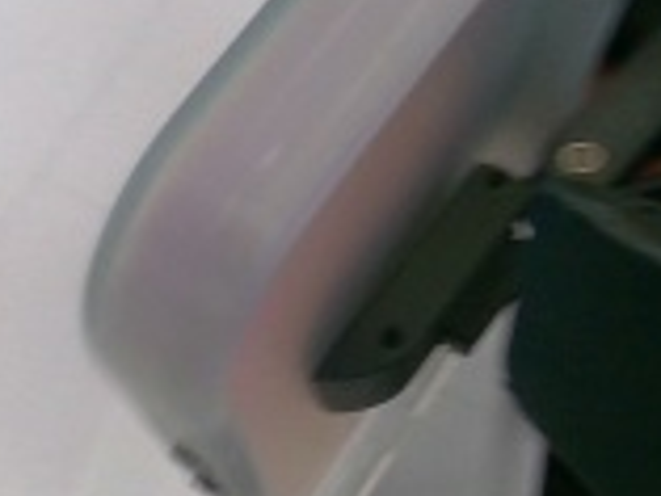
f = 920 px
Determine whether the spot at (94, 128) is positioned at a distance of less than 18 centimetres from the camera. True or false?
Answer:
False.
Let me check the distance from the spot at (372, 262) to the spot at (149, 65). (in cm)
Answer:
Approximately 26.1 centimetres.
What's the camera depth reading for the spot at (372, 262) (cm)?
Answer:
Approximately 13.9 centimetres.
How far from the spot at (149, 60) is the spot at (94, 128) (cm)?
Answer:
Approximately 5.1 centimetres.
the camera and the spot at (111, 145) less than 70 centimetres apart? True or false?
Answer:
True.
